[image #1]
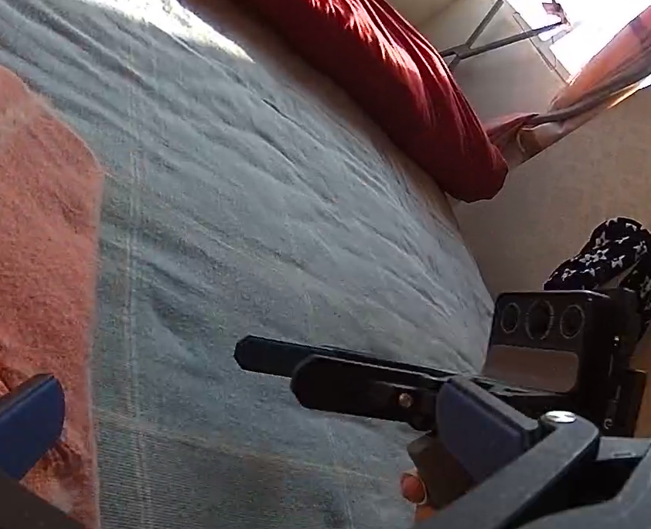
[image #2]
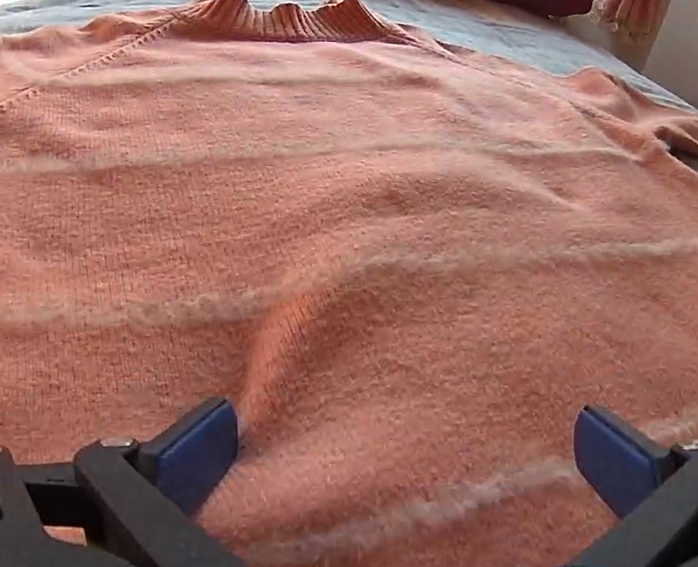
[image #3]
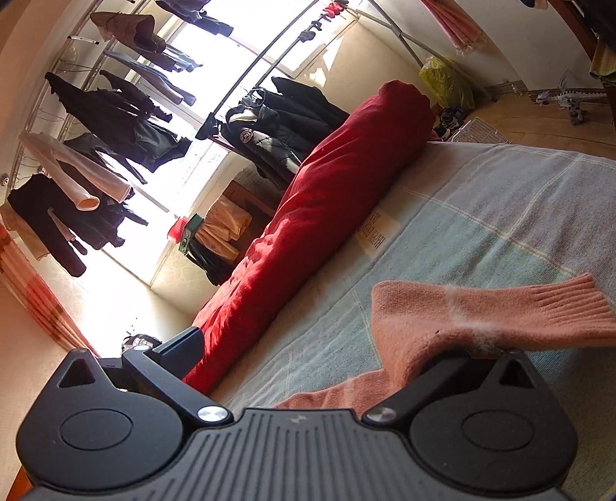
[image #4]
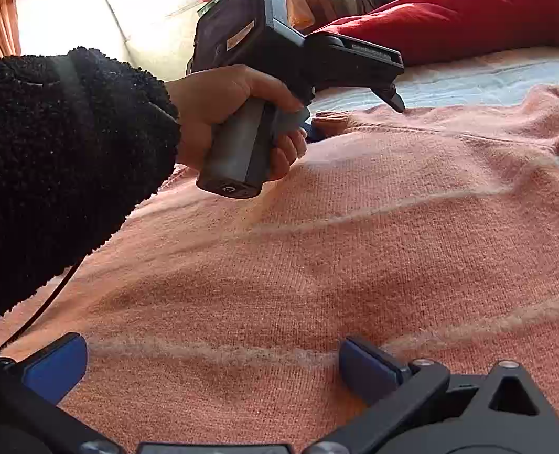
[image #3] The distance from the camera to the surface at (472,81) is 51.9 in.
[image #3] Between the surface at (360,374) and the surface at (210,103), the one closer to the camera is the surface at (360,374).
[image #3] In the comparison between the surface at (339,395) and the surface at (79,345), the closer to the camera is the surface at (339,395).
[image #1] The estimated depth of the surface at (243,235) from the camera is 15.5 in.
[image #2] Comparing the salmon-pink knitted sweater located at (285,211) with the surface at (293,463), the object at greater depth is the salmon-pink knitted sweater located at (285,211).
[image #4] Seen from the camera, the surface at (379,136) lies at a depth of 12.6 in.
